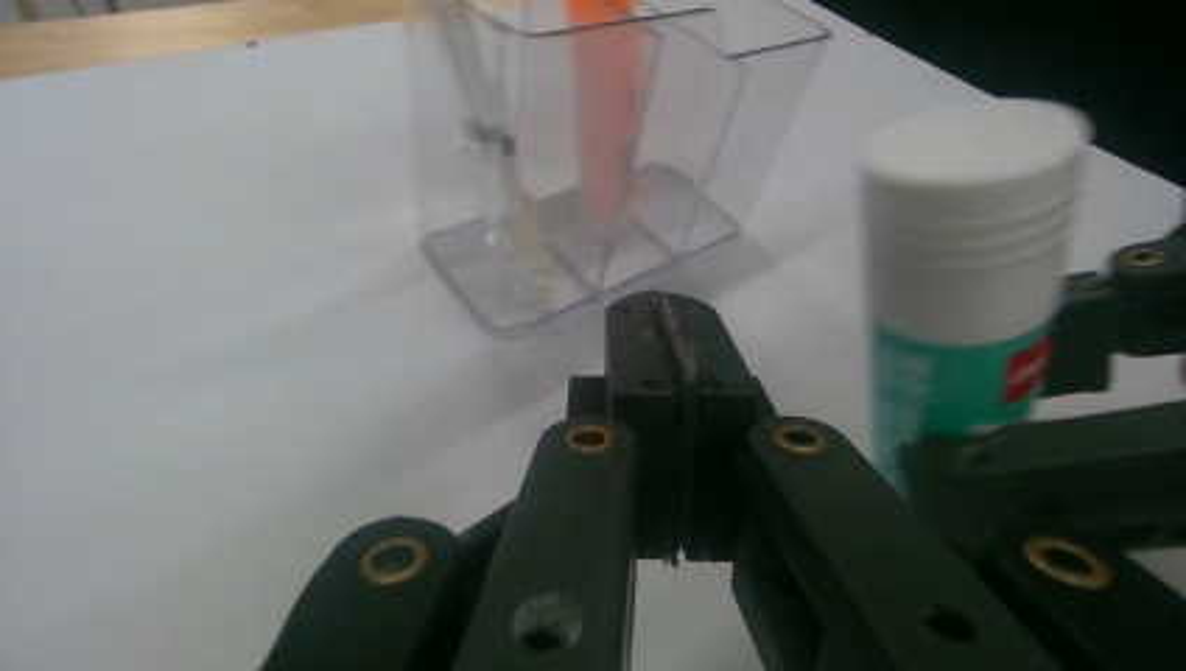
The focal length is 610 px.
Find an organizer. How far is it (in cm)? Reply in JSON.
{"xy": [602, 110], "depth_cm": 15.8}
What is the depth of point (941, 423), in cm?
9.5
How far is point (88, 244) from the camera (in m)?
0.205
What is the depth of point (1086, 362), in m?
0.110
